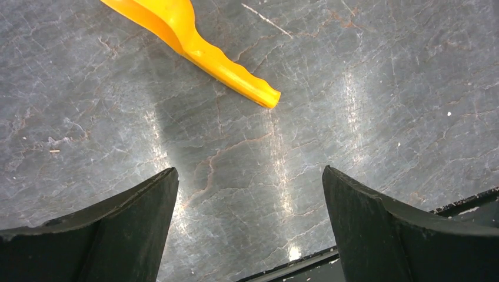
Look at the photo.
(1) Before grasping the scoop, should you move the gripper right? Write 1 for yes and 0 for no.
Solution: 0
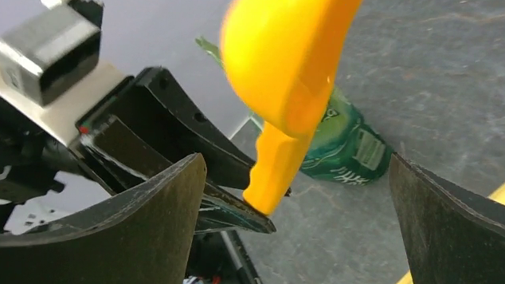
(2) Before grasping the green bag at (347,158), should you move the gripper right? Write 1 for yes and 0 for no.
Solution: 1
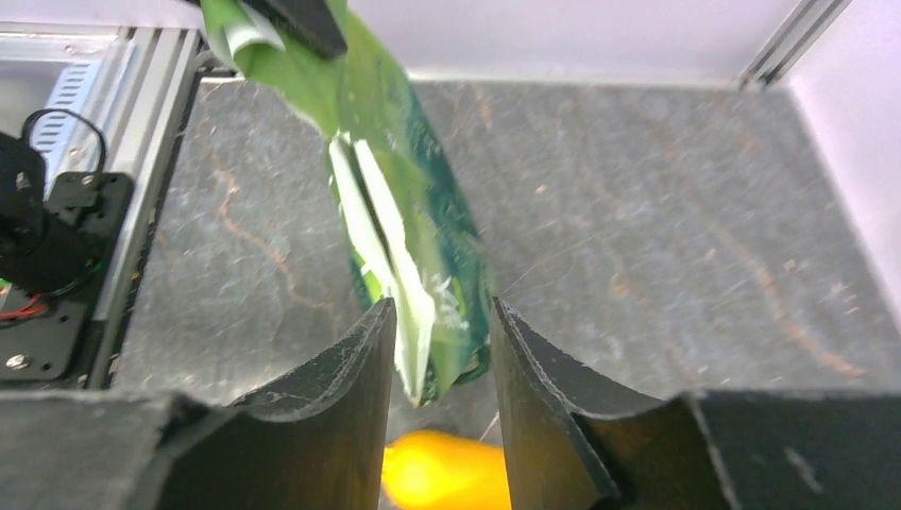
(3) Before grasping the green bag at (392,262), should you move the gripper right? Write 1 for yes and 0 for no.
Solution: 0
